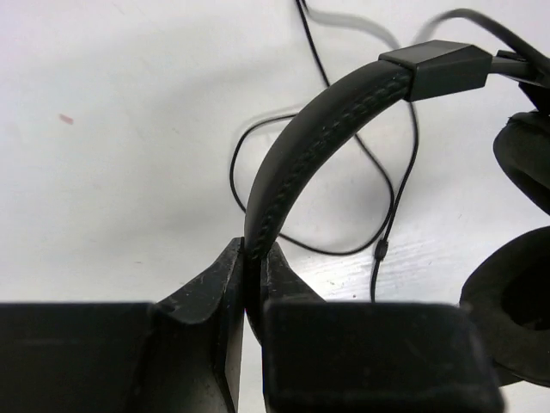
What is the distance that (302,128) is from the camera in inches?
4.24

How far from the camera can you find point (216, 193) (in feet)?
1.073

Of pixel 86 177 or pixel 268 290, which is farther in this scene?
pixel 86 177

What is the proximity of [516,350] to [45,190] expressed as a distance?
1.255 ft

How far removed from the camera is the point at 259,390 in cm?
33.9

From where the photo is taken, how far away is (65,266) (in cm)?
33.0

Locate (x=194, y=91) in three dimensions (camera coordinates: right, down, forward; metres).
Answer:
(-0.071, -0.113, 0.321)

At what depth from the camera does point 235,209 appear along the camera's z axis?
1.077 feet

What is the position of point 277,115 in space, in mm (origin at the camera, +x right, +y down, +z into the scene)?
(8, -90, 323)

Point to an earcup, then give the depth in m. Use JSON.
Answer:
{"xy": [520, 300], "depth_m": 0.159}

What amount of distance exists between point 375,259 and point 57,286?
0.316 metres

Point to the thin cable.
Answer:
(389, 225)

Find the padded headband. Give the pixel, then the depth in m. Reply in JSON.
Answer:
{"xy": [320, 136], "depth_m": 0.102}

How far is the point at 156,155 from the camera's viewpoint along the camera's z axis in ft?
1.065

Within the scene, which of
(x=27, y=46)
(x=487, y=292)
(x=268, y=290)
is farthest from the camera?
(x=27, y=46)

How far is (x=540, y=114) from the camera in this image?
0.395ft

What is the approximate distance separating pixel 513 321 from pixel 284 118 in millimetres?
239

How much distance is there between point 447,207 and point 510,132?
0.716 ft

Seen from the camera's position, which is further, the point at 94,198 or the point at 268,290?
the point at 94,198

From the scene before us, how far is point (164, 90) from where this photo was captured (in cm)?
32.1
